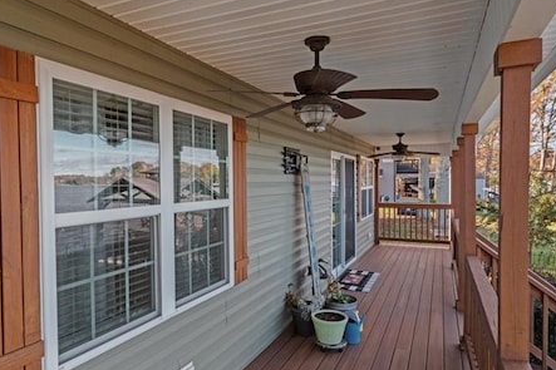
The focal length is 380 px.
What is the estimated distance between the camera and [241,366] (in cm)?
339

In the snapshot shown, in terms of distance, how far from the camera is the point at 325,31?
7.71ft

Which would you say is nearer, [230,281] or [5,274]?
[5,274]

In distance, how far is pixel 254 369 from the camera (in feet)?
11.3

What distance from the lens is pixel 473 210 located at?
3.99 meters

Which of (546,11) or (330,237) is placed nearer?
(546,11)

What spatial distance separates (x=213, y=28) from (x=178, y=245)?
4.72 feet

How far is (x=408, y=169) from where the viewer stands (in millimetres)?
26274

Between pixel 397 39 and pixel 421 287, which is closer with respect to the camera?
pixel 397 39

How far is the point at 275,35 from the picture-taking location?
2422 millimetres

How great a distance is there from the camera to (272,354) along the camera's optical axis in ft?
12.4

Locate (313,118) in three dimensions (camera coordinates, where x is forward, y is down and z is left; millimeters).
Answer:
(2525, -427, -216)

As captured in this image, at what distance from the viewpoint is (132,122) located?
7.21 ft

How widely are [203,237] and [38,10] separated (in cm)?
185

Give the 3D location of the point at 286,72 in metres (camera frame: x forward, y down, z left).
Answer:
(3.23, -0.93, -0.06)

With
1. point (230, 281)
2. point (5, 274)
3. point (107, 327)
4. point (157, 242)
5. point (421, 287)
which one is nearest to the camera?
point (5, 274)

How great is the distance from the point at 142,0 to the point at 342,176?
571 centimetres

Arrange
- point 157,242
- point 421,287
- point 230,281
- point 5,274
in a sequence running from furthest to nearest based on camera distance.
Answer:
point 421,287, point 230,281, point 157,242, point 5,274

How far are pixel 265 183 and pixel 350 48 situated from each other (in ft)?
5.67

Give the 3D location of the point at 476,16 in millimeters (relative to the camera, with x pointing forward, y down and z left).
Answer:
(2218, -904, -1056)

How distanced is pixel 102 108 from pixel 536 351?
4401 mm

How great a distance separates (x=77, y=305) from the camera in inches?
71.7

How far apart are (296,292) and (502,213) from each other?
324 cm
